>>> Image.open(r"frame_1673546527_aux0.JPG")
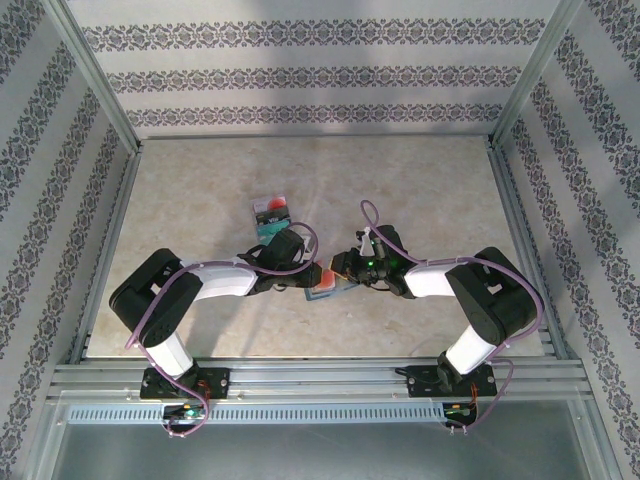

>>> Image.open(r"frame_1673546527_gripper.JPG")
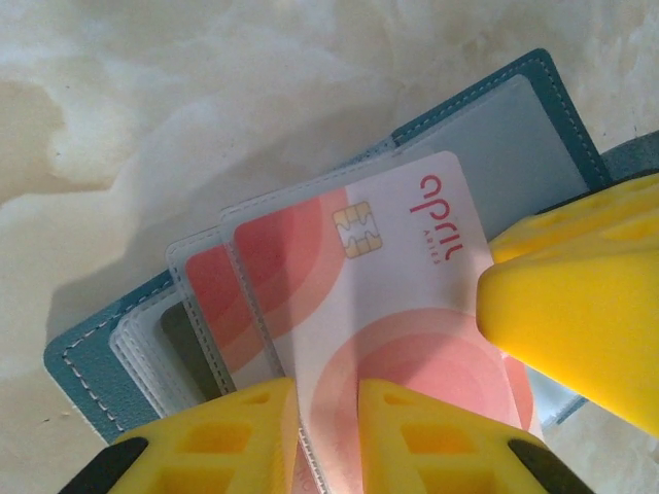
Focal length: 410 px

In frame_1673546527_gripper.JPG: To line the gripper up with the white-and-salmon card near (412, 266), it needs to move 0.019 metres right.
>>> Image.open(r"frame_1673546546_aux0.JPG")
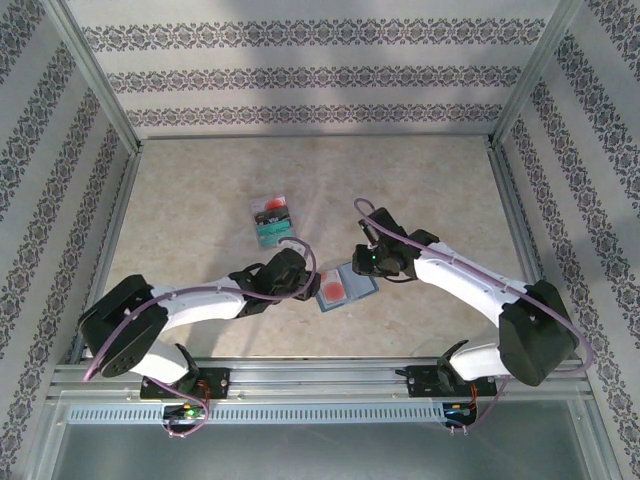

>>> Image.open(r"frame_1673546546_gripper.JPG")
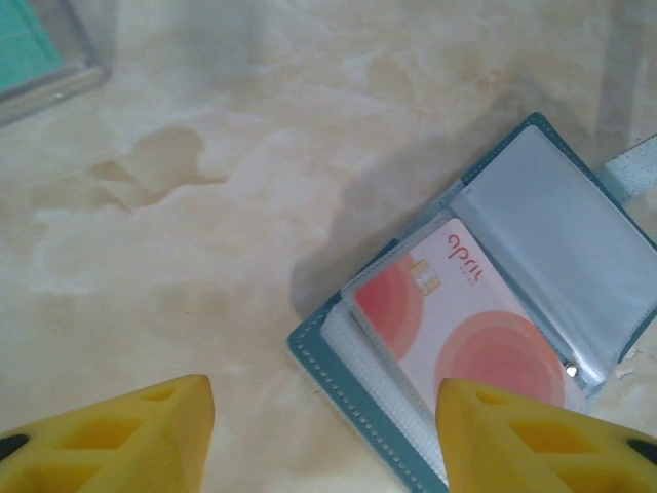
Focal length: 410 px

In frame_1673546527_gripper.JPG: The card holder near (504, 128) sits 0.103 metres from the gripper's fingertips.
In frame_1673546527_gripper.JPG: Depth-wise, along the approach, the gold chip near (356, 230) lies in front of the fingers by 0.014 metres.
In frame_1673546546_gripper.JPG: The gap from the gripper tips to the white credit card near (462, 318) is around 0.075 metres.
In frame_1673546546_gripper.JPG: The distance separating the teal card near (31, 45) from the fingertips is 0.140 metres.
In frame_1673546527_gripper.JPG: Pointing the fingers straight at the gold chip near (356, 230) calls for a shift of 0.007 metres right and 0.036 metres up.
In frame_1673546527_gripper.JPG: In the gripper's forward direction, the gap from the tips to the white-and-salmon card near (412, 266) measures 0.012 metres.
